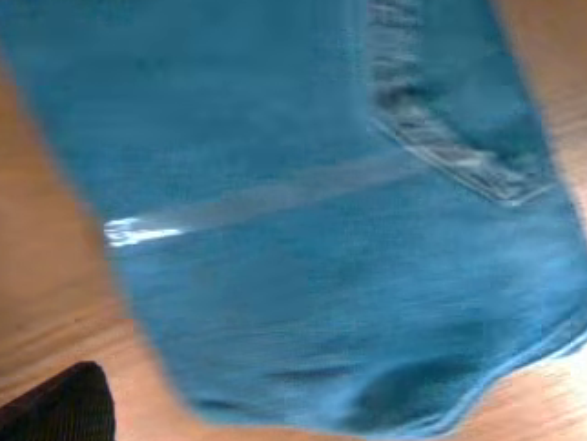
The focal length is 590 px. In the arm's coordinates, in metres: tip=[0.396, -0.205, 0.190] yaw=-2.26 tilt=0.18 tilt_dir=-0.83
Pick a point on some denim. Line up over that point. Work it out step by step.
Denim: pixel (312, 181)
Spot straight below the gripper: (352, 157)
Error right in the image ≈ -0.020 m
Error up in the image ≈ -0.012 m
Image right, in the arm's axes = (cos(yaw), sin(yaw)) = (cos(-2.26), sin(-2.26)) = (-0.636, -0.772)
Image up, in the arm's axes = (-sin(yaw), cos(yaw)) = (0.772, -0.636)
Move = error right × image right + error up × image up = -0.020 × (-0.636, -0.772) + (-0.012) × (0.772, -0.636) = (0.003, 0.023) m
Target = tip + move = (0.396, -0.205) + (0.003, 0.023) = (0.399, -0.182) m
Distance to move = √(0.003² + 0.023²) = 0.023 m
Lined up before the move (within 0.02 m)? 0.023 ≥ 0.02, so no
